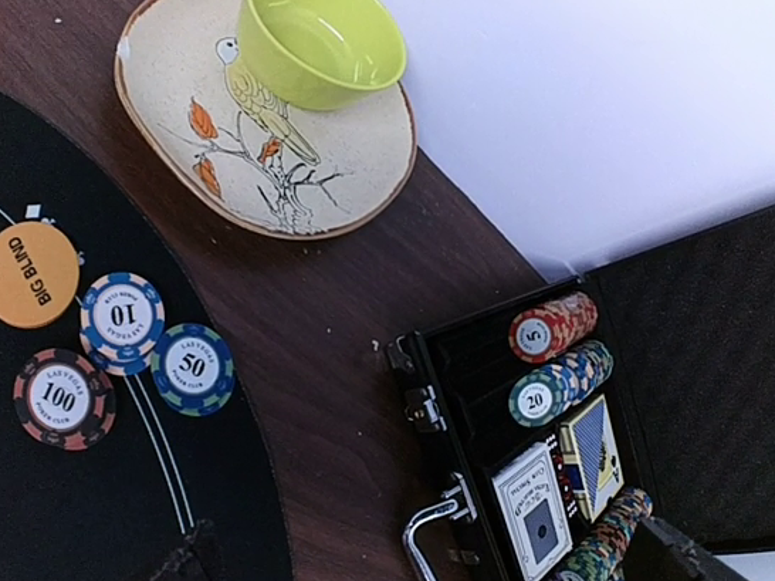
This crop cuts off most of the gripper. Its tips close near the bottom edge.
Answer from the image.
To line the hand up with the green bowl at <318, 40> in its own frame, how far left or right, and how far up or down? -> left: 7.2 centimetres and up: 13.1 centimetres
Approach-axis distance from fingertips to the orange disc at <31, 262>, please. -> 9.4 centimetres
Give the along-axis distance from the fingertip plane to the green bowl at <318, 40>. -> 27.1 centimetres
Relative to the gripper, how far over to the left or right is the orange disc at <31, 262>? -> left: 17.4 centimetres
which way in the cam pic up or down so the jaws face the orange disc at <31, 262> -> up
